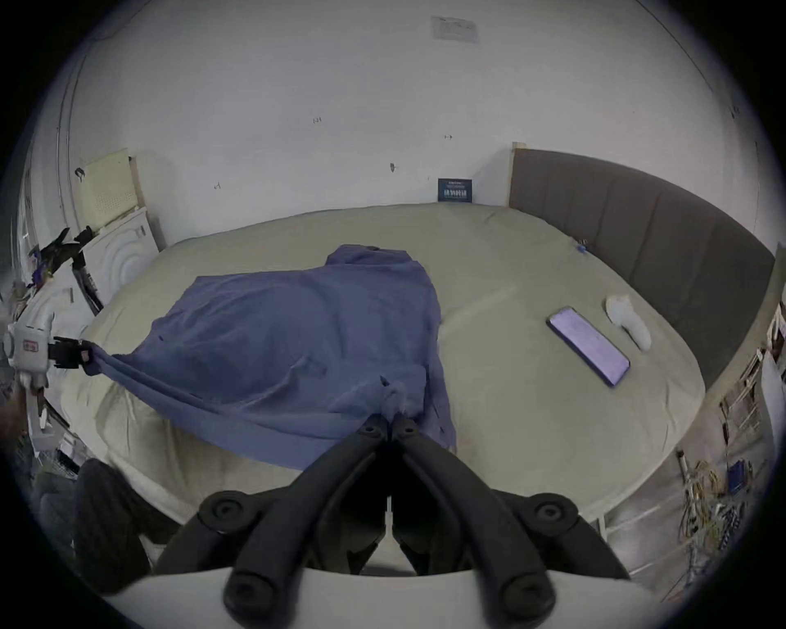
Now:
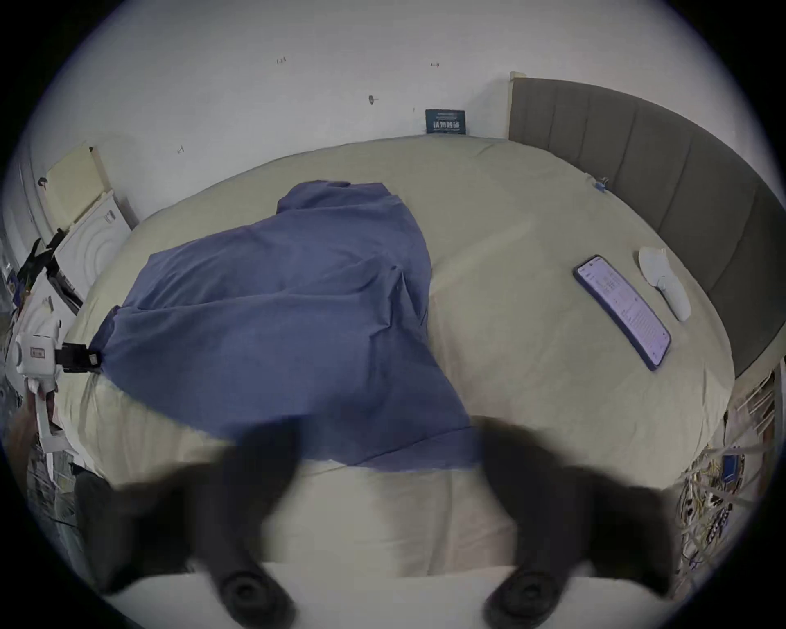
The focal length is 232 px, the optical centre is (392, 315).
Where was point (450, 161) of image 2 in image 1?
[459, 231]
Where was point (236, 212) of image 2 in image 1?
[280, 258]
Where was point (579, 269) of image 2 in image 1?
[551, 318]
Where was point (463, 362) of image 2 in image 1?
[463, 379]
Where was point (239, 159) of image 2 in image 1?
[273, 207]
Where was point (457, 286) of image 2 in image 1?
[459, 331]
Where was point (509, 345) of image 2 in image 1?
[494, 370]
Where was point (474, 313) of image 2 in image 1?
[471, 349]
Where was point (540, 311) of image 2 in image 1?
[517, 349]
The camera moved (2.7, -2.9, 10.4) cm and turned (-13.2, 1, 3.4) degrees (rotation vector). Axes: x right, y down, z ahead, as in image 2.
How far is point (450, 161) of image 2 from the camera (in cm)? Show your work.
In image 1: (459, 231)
Lens distortion: too large to triangulate
Depth ≈ 47.4 cm
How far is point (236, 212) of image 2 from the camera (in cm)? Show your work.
In image 1: (280, 258)
Lens distortion: too large to triangulate
Depth ≈ 42.5 cm
